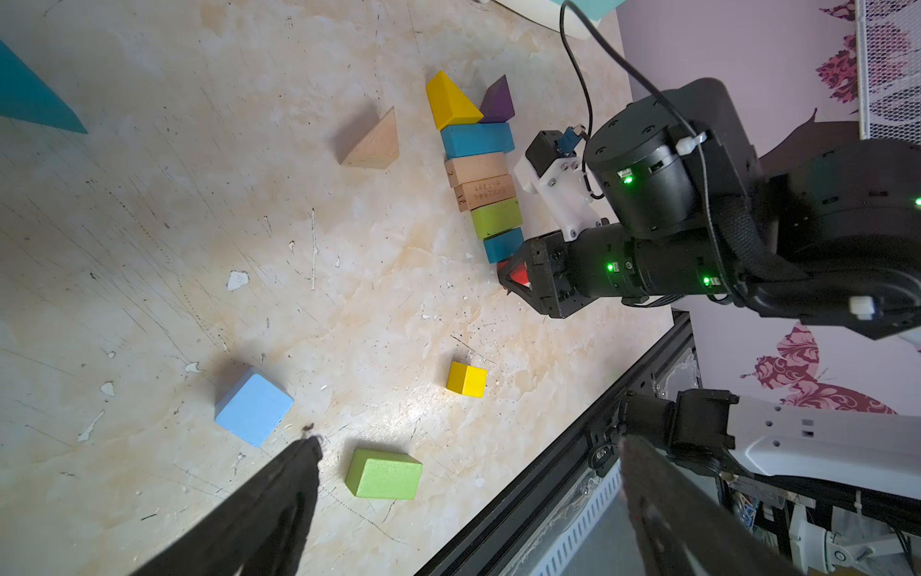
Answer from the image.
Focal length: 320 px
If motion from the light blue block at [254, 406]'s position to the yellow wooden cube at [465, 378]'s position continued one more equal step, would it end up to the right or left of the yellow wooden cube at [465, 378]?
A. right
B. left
A.

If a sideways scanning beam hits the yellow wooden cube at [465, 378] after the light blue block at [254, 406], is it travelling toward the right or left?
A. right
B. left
A.

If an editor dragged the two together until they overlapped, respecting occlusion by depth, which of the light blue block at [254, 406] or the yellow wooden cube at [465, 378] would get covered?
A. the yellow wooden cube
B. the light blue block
A.

